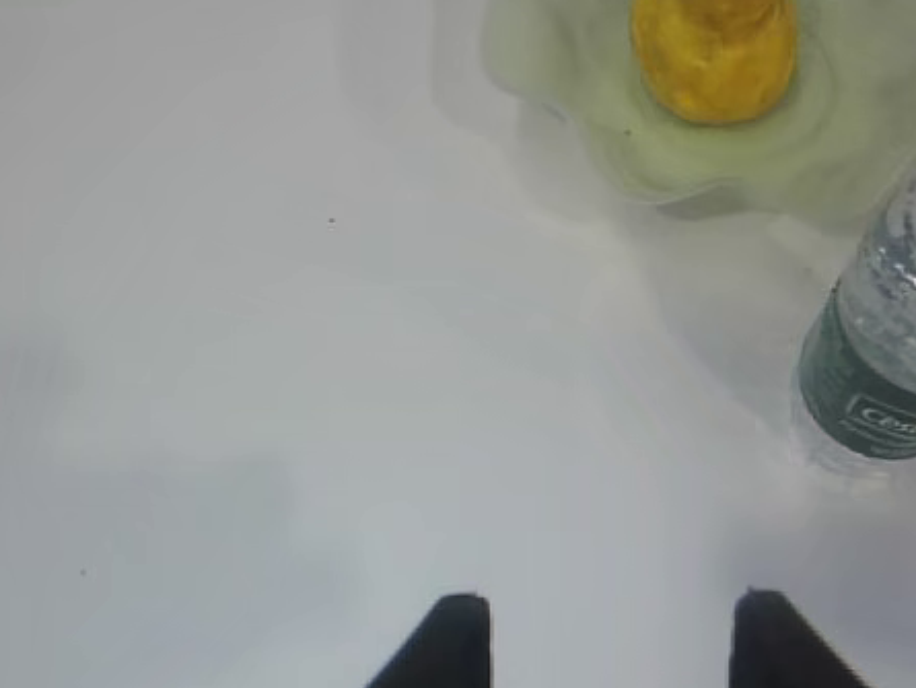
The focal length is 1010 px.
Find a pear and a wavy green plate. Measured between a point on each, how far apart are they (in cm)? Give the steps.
Pear: at (715, 31), depth ≈ 38.7 cm
Wavy green plate: at (552, 62), depth ≈ 41.4 cm
Difference across the image ≈ 6.3 cm
Depth difference = 41.4 - 38.7 = 2.7 cm
Distance = √(difference across the image² + depth difference²) = √(6.3² + 2.7²) = 6.9 cm
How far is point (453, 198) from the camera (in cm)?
42.2
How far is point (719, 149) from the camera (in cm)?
43.3
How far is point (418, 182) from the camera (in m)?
0.425
